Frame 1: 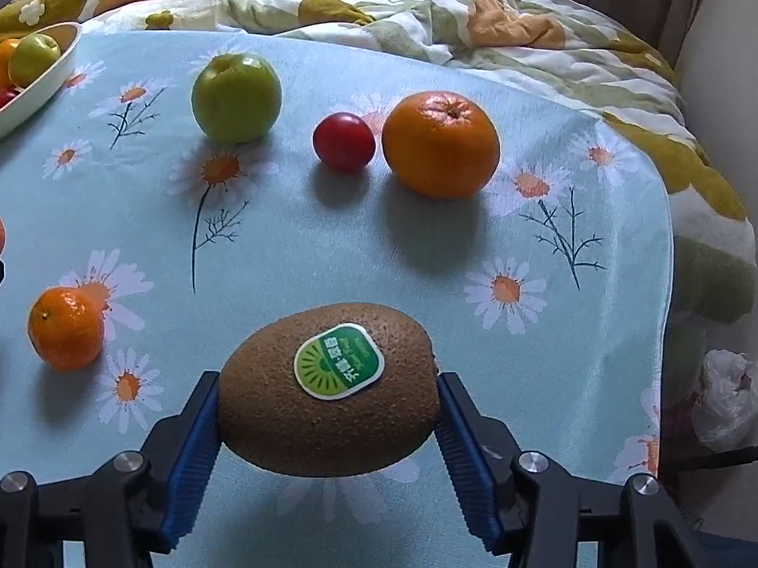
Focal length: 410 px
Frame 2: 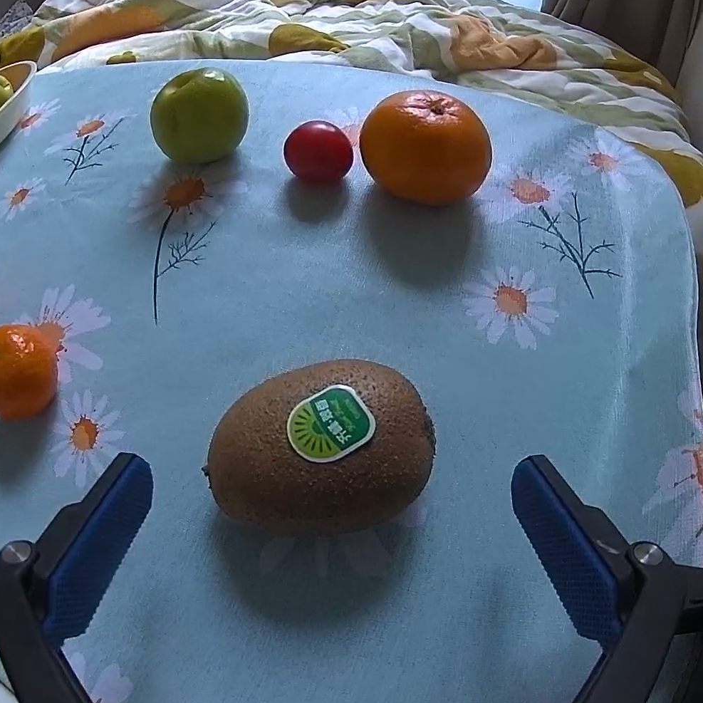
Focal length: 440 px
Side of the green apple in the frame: left.
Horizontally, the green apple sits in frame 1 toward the left.
